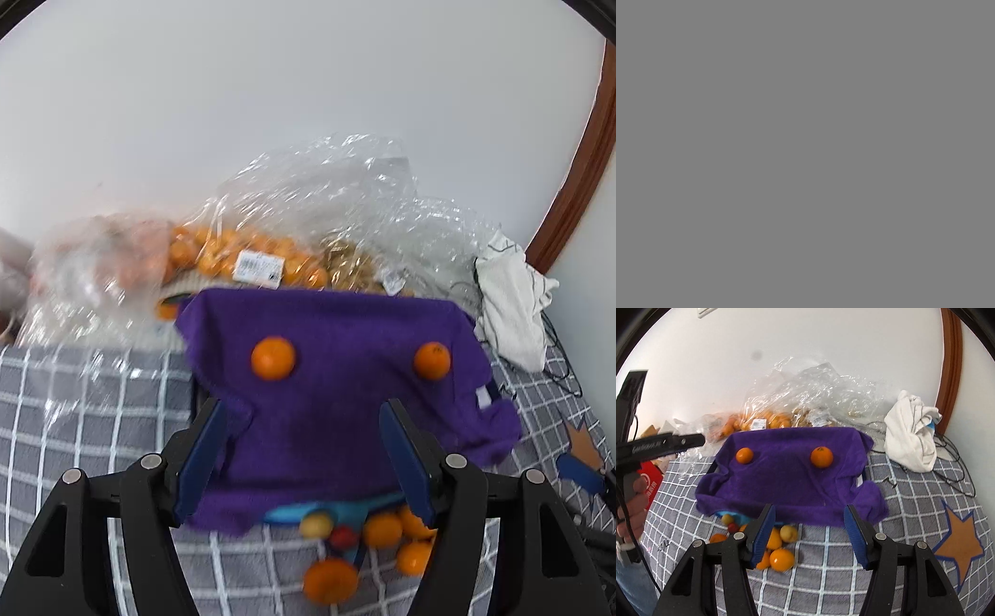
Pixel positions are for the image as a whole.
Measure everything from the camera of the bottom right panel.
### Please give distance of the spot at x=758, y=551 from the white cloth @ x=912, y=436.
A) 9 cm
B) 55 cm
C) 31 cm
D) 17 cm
C

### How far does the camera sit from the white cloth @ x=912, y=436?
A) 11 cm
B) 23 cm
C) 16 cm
B

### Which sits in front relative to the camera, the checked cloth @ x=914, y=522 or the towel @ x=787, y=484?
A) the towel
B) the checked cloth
B

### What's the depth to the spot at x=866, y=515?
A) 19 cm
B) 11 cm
A

